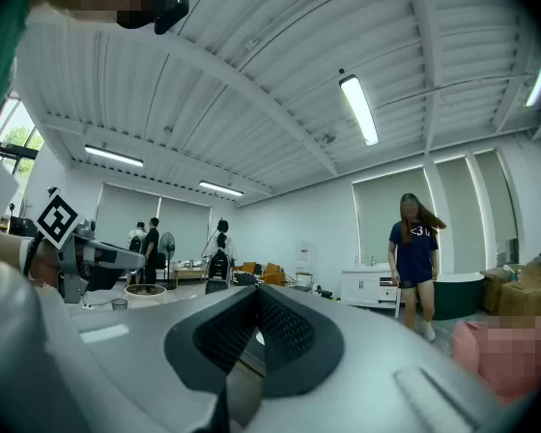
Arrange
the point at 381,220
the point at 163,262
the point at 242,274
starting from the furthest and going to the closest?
1. the point at 242,274
2. the point at 163,262
3. the point at 381,220

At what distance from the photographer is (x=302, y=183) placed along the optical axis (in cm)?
358.6

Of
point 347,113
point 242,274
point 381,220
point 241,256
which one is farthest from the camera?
point 241,256

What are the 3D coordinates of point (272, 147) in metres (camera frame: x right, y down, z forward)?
(0.055, -1.225, 2.449)

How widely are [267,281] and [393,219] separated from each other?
2.967 m

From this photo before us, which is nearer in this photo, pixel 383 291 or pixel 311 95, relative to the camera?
pixel 311 95

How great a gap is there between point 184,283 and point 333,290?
3.787 m

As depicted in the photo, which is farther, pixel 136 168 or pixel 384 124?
pixel 136 168

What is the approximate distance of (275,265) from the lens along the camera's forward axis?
12.529ft

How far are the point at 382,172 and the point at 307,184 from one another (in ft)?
5.530

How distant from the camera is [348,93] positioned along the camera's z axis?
108.8 centimetres

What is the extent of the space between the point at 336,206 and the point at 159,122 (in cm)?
366.8

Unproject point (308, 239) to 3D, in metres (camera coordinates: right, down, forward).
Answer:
(0.912, 0.541, 3.441)

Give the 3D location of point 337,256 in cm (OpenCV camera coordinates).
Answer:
(142.4, 84.7, 293.1)

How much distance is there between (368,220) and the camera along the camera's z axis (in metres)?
2.708

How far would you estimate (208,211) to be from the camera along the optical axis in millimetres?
4753

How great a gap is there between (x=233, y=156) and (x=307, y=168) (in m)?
1.647

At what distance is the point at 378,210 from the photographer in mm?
2619

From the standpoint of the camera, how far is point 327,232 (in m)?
3.184

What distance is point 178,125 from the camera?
171.4 cm

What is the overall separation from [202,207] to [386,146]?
521.0 cm

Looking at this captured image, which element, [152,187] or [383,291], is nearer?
[383,291]

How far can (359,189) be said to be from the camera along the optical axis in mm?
2913
